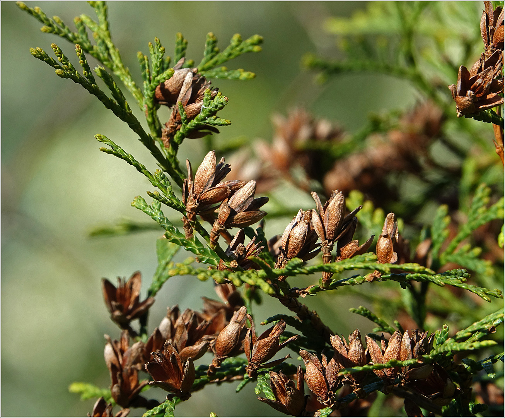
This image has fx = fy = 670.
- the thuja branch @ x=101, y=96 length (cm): 3.8
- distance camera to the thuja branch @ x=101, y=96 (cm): 13.4
